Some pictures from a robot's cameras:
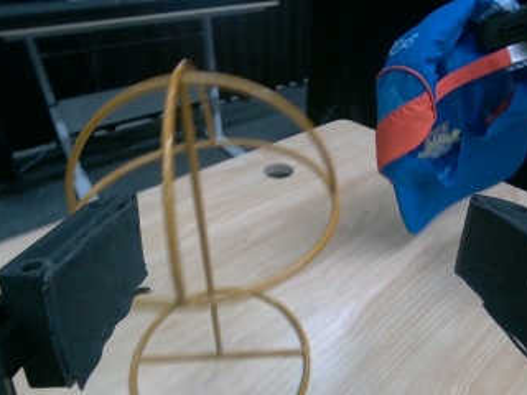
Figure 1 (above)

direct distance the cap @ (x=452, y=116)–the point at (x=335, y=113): 138.7cm
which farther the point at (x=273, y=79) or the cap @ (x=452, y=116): The point at (x=273, y=79)
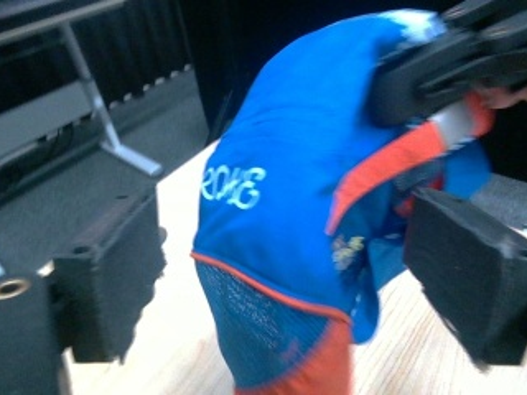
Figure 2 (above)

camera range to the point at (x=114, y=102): 223.7cm
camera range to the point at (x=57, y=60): 177.6cm
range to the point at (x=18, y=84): 167.8cm
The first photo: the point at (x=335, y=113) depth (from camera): 168.3cm
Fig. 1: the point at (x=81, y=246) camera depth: 7.0cm
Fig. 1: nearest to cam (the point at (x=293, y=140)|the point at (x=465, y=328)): The point at (x=465, y=328)
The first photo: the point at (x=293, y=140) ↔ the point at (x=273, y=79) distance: 213.4cm
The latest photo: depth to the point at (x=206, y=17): 136.6cm
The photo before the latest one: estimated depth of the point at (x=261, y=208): 51.2cm
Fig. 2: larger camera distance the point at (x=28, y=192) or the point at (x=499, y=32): The point at (x=28, y=192)
